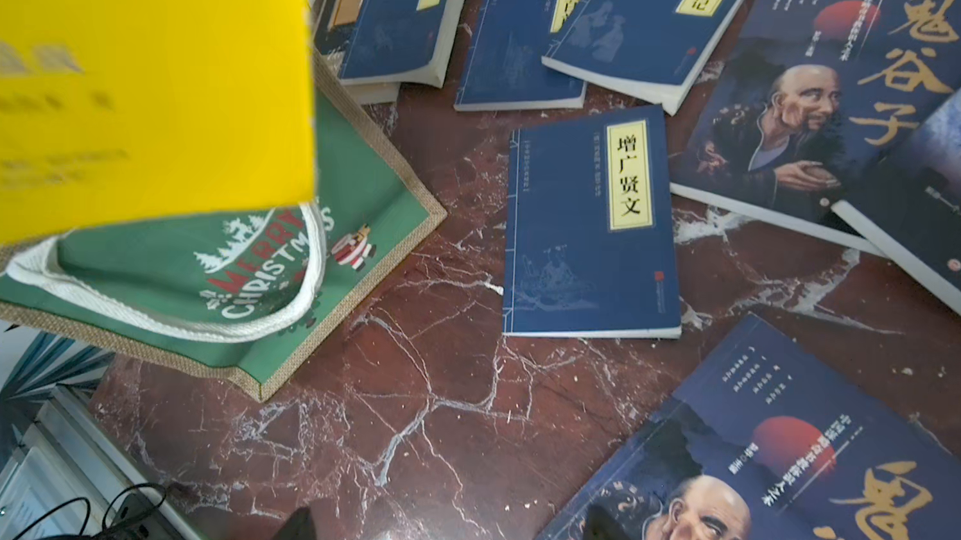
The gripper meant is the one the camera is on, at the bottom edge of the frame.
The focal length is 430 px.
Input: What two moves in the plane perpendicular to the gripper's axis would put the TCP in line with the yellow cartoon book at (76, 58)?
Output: Left by 7.6 centimeters, up by 8.6 centimeters.
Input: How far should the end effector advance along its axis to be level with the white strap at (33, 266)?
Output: Approximately 15.0 centimeters.
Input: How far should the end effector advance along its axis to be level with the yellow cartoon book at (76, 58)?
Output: Approximately 3.5 centimeters.
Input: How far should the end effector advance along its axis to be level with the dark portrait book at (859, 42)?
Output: Approximately 29.8 centimeters.
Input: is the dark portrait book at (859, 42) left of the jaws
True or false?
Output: false
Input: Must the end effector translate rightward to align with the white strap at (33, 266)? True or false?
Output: false
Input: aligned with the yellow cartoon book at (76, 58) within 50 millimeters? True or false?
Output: false
